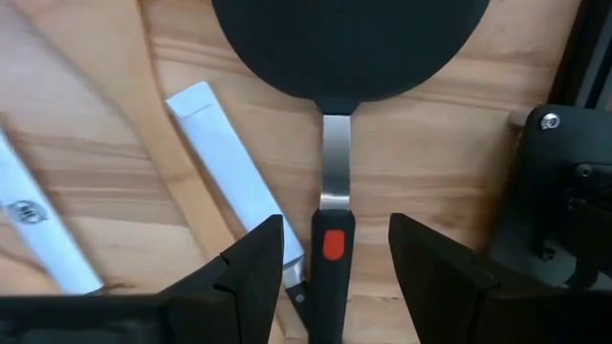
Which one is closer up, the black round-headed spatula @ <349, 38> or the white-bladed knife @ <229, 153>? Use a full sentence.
For the black round-headed spatula @ <349, 38> versus the white-bladed knife @ <229, 153>, closer to the camera is the black round-headed spatula.
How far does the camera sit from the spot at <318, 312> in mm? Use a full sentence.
In this image, the depth of the spot at <318, 312> is roughly 209 millimetres.
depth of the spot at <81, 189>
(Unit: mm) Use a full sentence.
The spot at <81, 189> appears at a camera distance of 200 millimetres.
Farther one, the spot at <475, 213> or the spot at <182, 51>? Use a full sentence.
Of the two, the spot at <475, 213> and the spot at <182, 51>, the farther is the spot at <475, 213>.
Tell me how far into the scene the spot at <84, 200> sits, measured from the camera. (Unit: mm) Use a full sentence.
The range from the camera to the spot at <84, 200> is 202 millimetres.
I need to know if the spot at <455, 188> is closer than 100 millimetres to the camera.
No
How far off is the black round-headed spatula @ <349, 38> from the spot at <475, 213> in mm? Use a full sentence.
The segment joining the spot at <475, 213> and the black round-headed spatula @ <349, 38> has a length of 148 millimetres.
